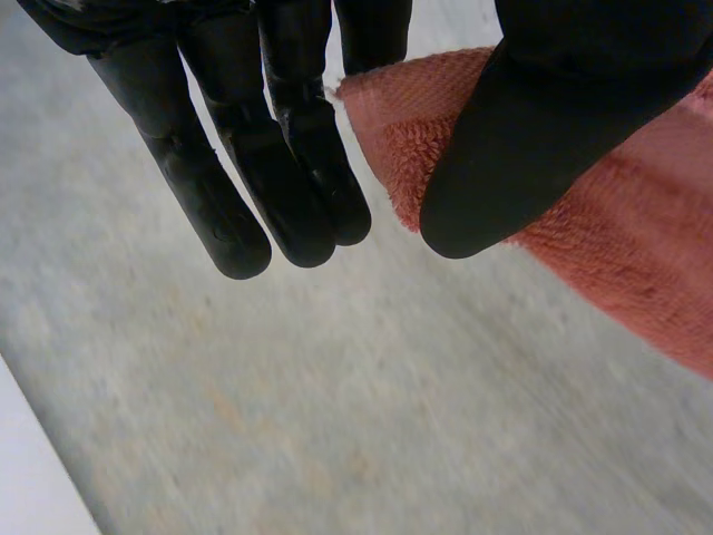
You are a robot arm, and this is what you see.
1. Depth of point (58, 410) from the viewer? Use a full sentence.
In camera coordinates, point (58, 410) has a depth of 65.8 centimetres.
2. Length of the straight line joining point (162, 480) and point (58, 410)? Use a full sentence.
Point (162, 480) and point (58, 410) are 20.2 centimetres apart.
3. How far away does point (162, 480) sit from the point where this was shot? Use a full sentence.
In camera coordinates, point (162, 480) has a depth of 61.2 centimetres.
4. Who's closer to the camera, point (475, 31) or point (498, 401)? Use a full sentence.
Comparing point (475, 31) with point (498, 401), the nearer to the camera is point (498, 401).
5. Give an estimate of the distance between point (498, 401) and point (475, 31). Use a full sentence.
Point (475, 31) lies at a distance from point (498, 401) of about 65.0 centimetres.
